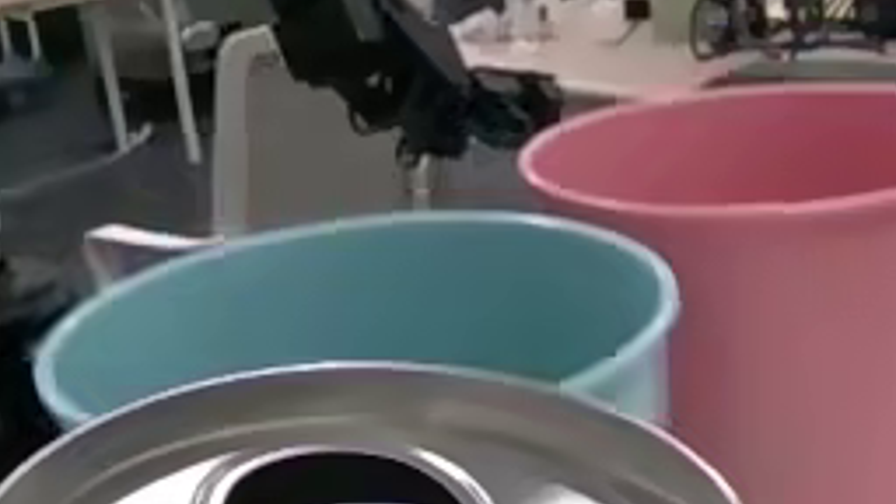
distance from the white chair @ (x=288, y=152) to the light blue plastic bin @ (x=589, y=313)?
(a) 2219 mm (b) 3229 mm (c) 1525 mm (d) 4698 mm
(c) 1525 mm
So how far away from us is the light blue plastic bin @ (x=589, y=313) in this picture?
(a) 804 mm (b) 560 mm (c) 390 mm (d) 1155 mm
(c) 390 mm
